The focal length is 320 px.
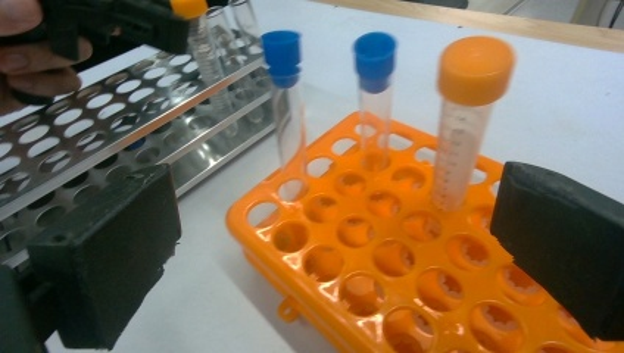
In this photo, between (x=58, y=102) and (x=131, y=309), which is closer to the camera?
(x=131, y=309)

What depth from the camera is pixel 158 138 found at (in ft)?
0.797

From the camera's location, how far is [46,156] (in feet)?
0.646

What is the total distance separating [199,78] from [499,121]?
243 mm

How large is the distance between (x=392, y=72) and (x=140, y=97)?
190 mm

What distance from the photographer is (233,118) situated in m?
0.256

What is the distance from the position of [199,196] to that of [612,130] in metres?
0.320

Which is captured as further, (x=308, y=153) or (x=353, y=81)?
(x=353, y=81)

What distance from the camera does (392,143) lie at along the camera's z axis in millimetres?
205

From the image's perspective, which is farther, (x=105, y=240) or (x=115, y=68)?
(x=115, y=68)

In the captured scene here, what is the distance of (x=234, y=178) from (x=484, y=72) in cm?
20.8

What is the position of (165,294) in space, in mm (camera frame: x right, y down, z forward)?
(-91, 74, 200)

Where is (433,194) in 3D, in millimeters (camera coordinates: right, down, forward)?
(59, 8, 153)

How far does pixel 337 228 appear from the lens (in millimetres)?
158

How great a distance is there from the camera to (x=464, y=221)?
0.150 m

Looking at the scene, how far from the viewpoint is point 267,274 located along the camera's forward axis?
0.580 ft

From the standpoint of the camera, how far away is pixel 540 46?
33.3 cm
